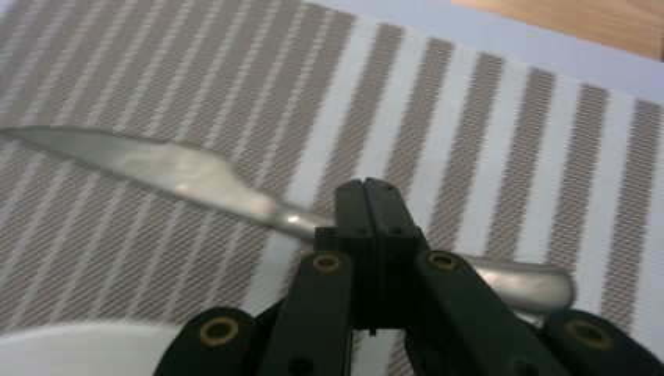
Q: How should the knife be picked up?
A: Grip it firmly by the handle and keep the blade pointed away from people.
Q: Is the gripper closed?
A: Yes, it's closed.
Q: Tell me the distance from the viewpoint to the knife at (x=196, y=177). Answer in inches. Reply in plain English.
A: Relative to the camera, the knife at (x=196, y=177) sits at a depth of 5.4 inches.
Q: In three-dimensional space, how far apart are the striped placemat at (x=484, y=118) and the knife at (x=196, y=177) (inches)? Reply in plain English.
A: Taking depth into account, the striped placemat at (x=484, y=118) and the knife at (x=196, y=177) are 4.8 inches apart.
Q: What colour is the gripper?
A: Black.
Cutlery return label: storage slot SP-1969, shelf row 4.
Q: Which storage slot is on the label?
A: The storage slot is SP-1969.
